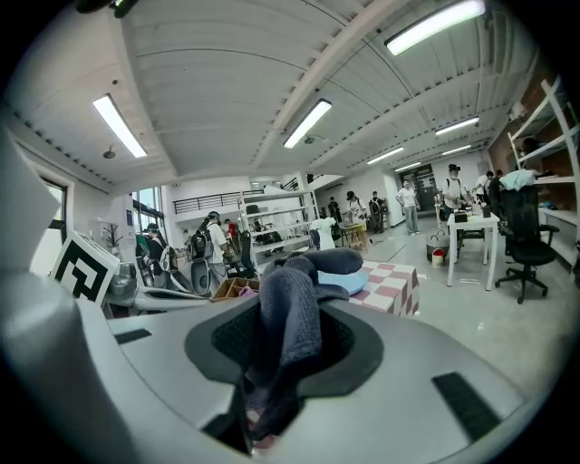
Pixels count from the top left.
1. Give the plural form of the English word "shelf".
The plural of "shelf" is "shelves".
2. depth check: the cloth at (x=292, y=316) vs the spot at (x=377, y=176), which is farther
the spot at (x=377, y=176)
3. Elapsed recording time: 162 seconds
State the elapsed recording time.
162 seconds
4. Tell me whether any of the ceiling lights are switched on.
Yes, the ceiling lights are on.
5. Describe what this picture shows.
A fisheye view from a gripper shows dark fabric at its jaws and a checkered surface beyond, in a bright workshop-like room with people, shelves, a white table and a black office chair.
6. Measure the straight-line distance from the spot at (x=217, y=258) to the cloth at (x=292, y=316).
2.0 m
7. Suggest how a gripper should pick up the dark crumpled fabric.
Pinch a raised fold and lift gently.
